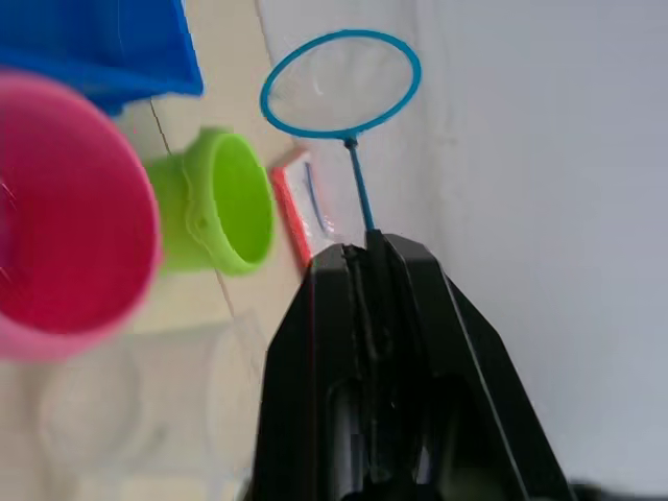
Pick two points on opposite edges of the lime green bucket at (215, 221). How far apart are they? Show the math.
Physical size ≈ 9.6 cm
Edge pixels: (200, 135), (225, 272)
Size in pixels = √((225 - 200)² + (272 - 135)²) = 139 px
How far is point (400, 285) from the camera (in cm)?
7.0
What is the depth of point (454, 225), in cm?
77.4
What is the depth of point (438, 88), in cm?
68.1
